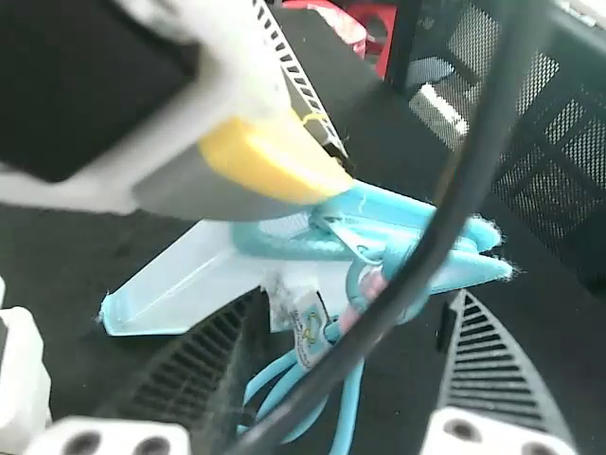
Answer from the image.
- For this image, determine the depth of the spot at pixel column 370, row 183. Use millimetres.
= 426
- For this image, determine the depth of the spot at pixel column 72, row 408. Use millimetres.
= 250
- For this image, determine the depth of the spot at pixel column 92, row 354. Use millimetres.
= 270
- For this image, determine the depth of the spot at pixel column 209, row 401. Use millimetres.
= 87
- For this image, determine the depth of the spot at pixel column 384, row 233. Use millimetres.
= 136
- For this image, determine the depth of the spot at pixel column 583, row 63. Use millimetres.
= 368
